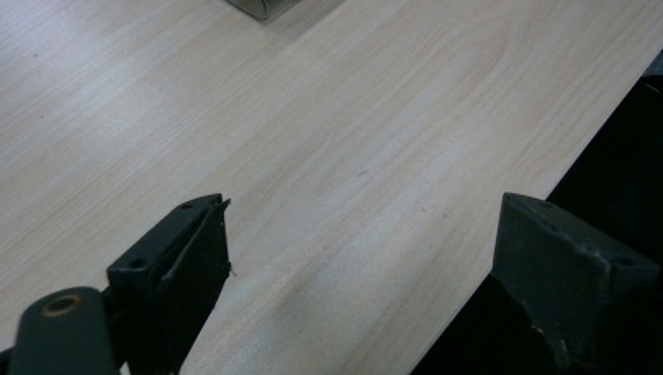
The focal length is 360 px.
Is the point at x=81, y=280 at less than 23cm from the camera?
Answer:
yes
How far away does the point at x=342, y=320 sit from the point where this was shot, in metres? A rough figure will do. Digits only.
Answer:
0.12
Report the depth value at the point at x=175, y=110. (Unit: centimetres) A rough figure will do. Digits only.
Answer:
18
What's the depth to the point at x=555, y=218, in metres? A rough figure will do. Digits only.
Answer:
0.07
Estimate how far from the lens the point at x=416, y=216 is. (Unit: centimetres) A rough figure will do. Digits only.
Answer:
13
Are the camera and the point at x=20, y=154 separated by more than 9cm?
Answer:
yes
